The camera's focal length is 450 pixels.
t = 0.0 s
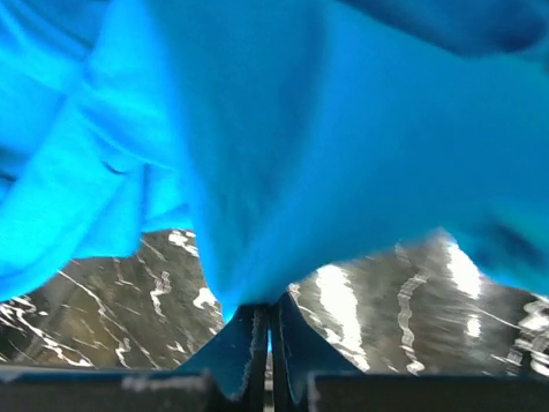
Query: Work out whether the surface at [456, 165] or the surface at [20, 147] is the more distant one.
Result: surface at [20, 147]
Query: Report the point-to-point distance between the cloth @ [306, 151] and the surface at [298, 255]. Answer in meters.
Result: 0.031
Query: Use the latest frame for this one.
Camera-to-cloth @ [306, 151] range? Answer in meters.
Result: 0.130
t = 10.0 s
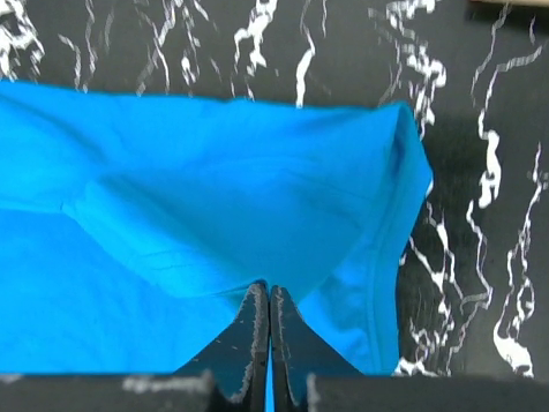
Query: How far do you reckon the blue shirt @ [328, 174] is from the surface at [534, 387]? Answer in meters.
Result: 0.294
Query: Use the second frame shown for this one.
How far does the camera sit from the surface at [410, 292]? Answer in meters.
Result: 0.320
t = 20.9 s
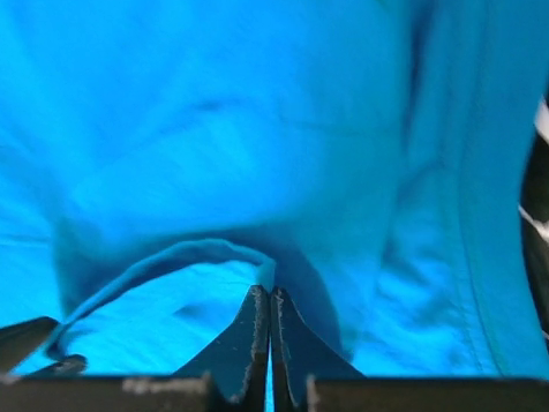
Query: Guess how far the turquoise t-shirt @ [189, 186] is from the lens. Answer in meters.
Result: 0.173
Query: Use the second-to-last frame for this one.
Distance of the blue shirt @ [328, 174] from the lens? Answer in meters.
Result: 0.325
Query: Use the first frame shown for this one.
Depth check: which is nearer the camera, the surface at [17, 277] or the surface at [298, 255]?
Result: surface at [298, 255]
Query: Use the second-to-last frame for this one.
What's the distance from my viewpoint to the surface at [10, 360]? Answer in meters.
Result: 0.350
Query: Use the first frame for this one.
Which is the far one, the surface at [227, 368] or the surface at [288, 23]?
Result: surface at [288, 23]
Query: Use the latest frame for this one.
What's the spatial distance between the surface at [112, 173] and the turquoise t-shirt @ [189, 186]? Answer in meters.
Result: 0.042
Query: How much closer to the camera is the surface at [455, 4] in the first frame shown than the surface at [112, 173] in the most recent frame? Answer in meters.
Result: 0.072
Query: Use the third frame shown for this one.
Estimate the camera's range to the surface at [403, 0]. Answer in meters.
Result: 0.107
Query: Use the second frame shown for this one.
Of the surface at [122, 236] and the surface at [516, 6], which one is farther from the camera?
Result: surface at [516, 6]
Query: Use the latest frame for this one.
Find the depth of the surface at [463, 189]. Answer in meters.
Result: 0.127
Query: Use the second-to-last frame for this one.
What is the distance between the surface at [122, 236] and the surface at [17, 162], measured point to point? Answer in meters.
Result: 0.139
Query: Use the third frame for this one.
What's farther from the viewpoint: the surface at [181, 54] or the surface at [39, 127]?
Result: surface at [39, 127]
